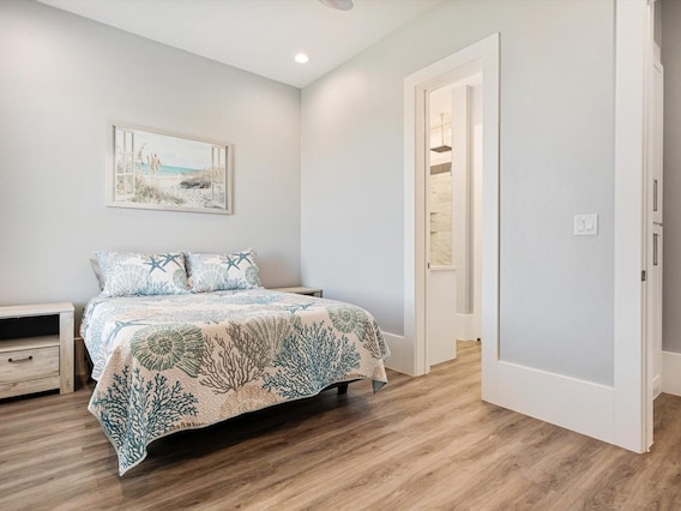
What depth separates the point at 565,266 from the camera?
2174 millimetres

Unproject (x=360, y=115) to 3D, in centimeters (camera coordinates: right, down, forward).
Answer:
(18, -126, 355)

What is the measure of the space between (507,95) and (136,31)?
3037mm

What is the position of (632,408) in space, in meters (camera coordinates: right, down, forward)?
(1.41, 0.74, 1.88)

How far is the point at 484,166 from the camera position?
2.53 metres

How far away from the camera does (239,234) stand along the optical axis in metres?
3.97

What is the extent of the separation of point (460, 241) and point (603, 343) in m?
2.46

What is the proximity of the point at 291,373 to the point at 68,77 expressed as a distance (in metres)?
2.91

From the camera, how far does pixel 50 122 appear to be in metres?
3.03

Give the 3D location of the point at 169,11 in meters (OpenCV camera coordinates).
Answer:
(-1.31, -1.87, 3.02)

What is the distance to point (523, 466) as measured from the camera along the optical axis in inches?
69.0

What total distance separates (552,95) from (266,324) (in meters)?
2.05

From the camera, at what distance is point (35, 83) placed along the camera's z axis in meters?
2.97

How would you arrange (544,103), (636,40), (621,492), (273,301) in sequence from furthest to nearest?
(273,301) > (544,103) > (636,40) > (621,492)

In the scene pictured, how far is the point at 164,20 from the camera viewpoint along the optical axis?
3153 millimetres

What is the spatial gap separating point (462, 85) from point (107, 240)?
12.6ft

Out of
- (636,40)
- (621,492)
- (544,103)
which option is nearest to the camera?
(621,492)

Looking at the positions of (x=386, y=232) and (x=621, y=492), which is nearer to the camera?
(x=621, y=492)

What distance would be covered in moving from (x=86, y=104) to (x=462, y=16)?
9.63ft

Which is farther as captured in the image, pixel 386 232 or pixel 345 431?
pixel 386 232

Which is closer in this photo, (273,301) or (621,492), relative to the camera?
(621,492)

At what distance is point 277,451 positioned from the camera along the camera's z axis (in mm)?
1900

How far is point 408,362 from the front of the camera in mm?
3094
